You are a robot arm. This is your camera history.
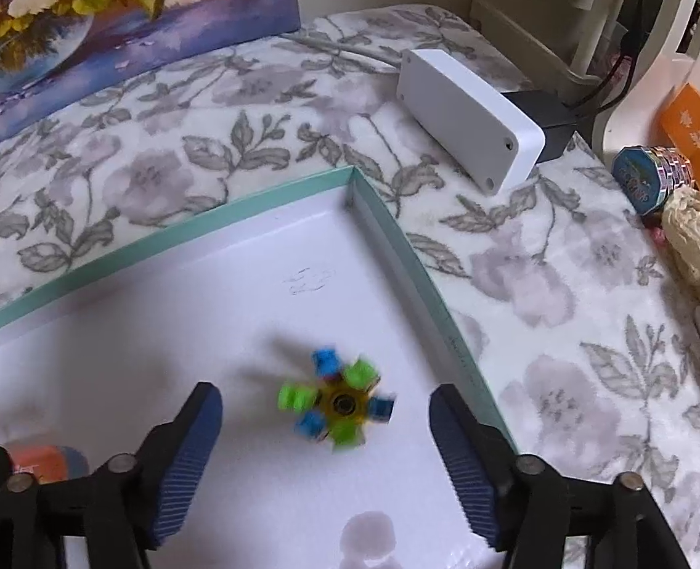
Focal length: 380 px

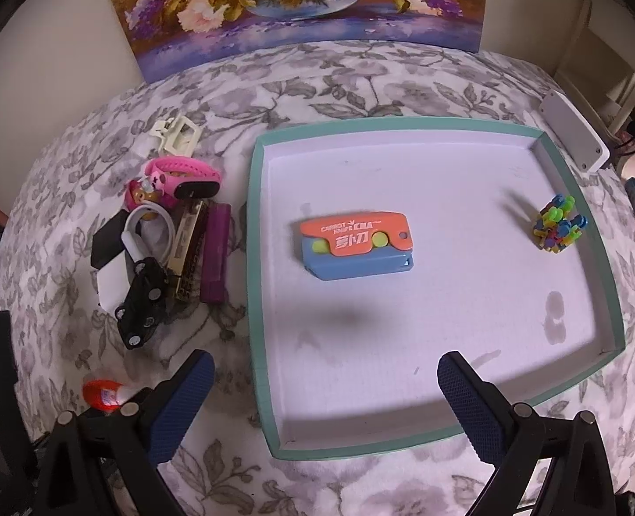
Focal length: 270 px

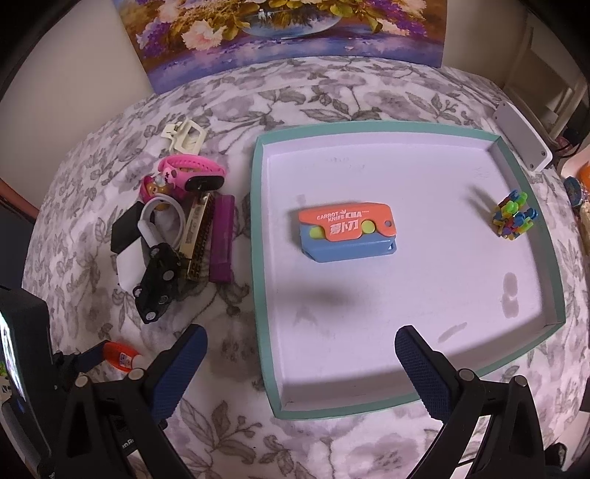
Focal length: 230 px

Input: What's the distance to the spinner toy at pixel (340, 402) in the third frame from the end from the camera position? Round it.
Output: 14 cm
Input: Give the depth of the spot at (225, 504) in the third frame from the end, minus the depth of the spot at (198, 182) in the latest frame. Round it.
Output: -4 cm
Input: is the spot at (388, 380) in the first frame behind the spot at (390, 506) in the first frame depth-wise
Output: Yes
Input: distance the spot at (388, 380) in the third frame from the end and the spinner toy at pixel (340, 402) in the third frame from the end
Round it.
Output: 4 cm
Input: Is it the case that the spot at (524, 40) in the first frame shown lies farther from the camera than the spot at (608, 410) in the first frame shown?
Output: Yes
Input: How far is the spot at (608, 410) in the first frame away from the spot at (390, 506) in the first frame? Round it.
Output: 13 cm
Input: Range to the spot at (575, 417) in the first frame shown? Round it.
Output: 17 cm
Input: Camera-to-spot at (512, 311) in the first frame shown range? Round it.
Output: 20 cm
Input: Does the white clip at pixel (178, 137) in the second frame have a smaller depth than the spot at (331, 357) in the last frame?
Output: No
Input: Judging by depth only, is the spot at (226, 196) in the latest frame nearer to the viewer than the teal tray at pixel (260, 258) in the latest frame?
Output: No
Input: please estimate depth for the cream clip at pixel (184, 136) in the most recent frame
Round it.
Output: 21 cm
